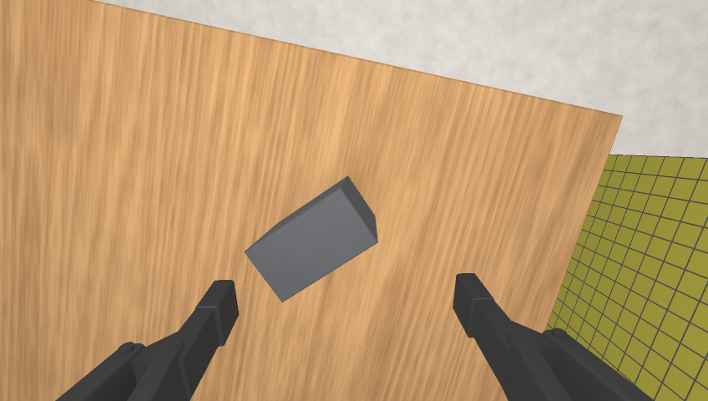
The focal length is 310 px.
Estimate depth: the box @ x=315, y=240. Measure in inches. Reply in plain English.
8.9 inches from the camera.

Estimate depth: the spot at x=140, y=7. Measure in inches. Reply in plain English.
42.9 inches from the camera.

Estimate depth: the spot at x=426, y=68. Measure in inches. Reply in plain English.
42.7 inches from the camera.

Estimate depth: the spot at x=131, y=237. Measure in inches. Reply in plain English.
12.9 inches from the camera.

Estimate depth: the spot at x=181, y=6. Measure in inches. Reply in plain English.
42.6 inches from the camera.

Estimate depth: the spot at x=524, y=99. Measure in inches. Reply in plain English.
11.2 inches from the camera.

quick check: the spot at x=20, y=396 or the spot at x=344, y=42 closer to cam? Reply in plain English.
The spot at x=20, y=396, by the look of it.

